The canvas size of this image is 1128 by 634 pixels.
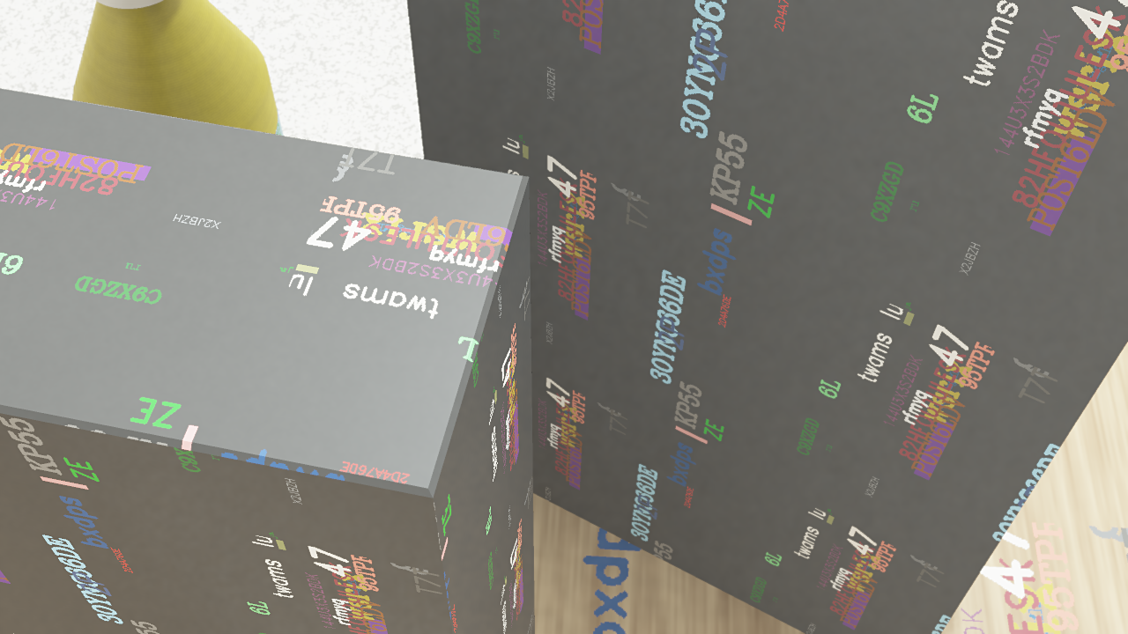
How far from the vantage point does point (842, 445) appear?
0.366 m

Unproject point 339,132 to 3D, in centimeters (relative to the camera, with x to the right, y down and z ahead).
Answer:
(-25.9, -21.4, 154.0)

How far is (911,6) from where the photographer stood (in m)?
0.248

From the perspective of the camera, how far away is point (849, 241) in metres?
0.304

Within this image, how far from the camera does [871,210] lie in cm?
29.3

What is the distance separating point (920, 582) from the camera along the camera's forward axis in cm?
39.8

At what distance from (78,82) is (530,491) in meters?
0.232

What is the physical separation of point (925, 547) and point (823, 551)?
0.132 feet

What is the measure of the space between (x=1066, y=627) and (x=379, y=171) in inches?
14.29

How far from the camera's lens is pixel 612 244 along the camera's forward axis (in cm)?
35.2

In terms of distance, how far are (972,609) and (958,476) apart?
0.465 ft

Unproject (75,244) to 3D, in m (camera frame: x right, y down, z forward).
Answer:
(-0.069, -0.010, 0.187)

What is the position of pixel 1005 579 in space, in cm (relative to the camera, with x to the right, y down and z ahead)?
(15.8, 9.4, 47.6)

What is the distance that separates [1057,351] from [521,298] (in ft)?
0.474

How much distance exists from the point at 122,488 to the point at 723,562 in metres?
0.301

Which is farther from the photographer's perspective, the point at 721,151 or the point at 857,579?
the point at 857,579

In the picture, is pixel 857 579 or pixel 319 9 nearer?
pixel 857 579

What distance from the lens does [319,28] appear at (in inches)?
64.53

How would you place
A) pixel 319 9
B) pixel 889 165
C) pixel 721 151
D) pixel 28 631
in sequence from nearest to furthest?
pixel 28 631
pixel 889 165
pixel 721 151
pixel 319 9

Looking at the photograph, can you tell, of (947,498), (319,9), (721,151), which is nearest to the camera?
(721,151)

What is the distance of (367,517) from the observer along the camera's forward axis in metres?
0.174

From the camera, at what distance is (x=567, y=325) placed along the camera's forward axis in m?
0.394

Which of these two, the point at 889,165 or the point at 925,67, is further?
the point at 889,165
